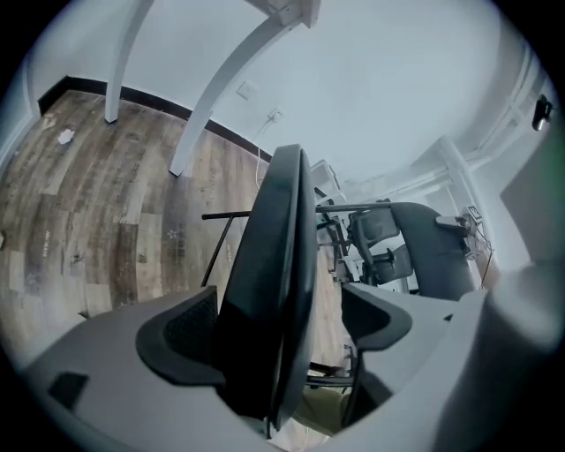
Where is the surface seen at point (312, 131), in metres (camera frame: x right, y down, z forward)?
(0.245, -0.741, 0.924)

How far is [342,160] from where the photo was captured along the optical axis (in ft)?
4.293

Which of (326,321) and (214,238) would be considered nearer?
(214,238)

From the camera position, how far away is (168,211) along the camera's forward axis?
46.4 centimetres

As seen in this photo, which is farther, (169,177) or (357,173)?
(357,173)

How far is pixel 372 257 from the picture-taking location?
117.1 centimetres

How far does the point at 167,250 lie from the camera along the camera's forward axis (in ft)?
1.391

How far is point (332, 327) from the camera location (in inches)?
46.59

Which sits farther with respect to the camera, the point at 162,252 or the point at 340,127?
the point at 340,127

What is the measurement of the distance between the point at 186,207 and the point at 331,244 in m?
1.412

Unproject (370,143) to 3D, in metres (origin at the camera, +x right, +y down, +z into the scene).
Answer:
(0.900, -0.825, 1.079)

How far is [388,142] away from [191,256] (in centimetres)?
191.4

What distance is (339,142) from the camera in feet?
3.471

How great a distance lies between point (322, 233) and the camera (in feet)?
5.387

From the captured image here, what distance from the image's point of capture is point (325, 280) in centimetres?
135.6

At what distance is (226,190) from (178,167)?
0.966ft

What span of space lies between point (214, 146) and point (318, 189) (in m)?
1.462
